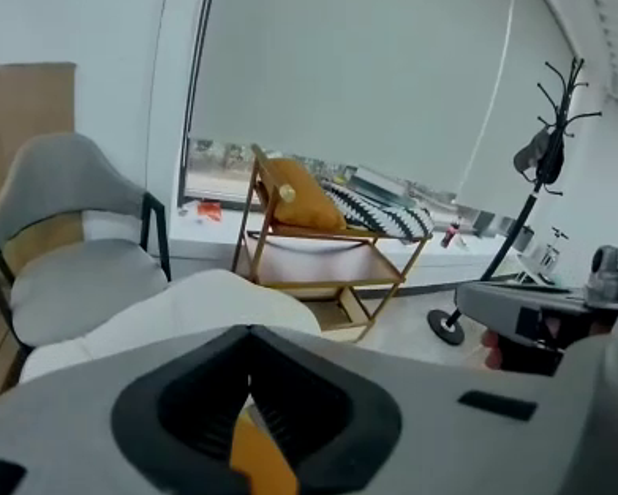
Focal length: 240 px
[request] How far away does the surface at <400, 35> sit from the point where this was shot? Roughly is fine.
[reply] 854 millimeters
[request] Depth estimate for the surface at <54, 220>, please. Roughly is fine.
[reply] 548 millimeters
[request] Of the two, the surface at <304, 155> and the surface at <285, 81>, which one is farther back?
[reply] the surface at <304, 155>
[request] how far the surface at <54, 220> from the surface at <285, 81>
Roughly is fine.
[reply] 1054 millimeters
